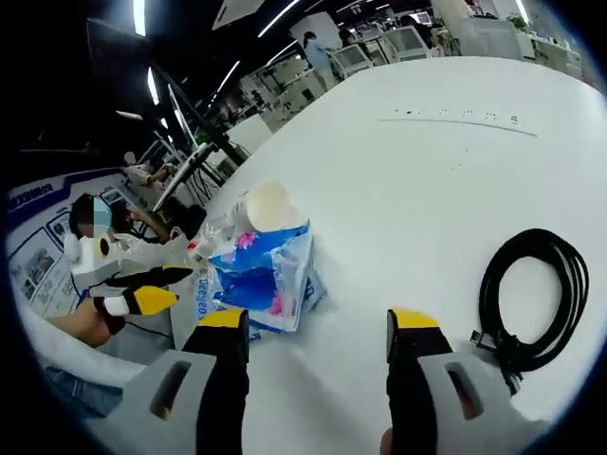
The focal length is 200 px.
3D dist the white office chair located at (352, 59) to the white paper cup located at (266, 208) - 291.5 centimetres
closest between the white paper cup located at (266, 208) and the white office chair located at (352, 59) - the white paper cup
